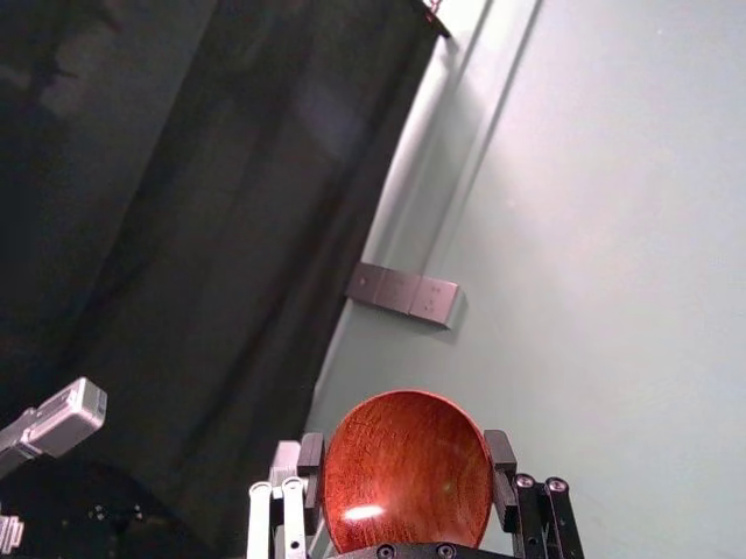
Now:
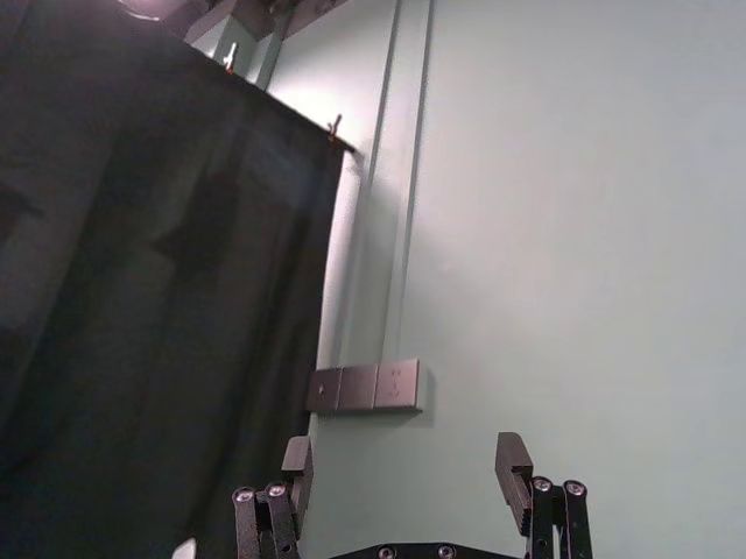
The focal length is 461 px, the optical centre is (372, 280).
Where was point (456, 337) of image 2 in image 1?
[498, 273]
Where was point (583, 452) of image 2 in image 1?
[575, 406]
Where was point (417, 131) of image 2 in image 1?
[525, 38]
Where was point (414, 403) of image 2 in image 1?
[444, 322]
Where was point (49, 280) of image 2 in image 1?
[144, 133]
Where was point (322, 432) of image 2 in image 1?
[355, 316]
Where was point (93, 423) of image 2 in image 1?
[170, 271]
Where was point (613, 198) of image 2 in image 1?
[698, 192]
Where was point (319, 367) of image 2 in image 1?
[365, 260]
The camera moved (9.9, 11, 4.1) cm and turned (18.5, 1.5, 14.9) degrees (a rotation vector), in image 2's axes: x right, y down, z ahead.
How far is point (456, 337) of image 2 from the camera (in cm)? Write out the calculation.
Match in image 1: (498, 273)
Lens distortion: small
Without the rotation = (498, 273) rotated by (-18.5, -1.5, -14.9) degrees = (503, 392)
Disparity in y = 392 − 337 = 55 px
Pixels from centre = 392 − 280 = 112 px
Depth = (focal length × move down − pixels from centre × move ahead) ÷ disparity = (461 × 11 − 112 × 4.1) ÷ 55 = (5071 − 459.2) ÷ 55 = 4611.8 ÷ 55 = 83.9 cm
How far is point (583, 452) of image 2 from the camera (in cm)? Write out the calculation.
Match in image 1: (575, 406)
Lens distortion: small
Without the rotation = (575, 406) rotated by (-18.5, -1.5, -14.9) degrees = (636, 516)
Disparity in y = 516 − 452 = 64 px
Pixels from centre = 516 − 280 = 236 px
Depth = (focal length × move down − pixels from centre × move ahead) ÷ disparity = (461 × 11 − 236 × 4.1) ÷ 64 = (5071 − 967.6) ÷ 64 = 4103.4 ÷ 64 = 64.1 cm
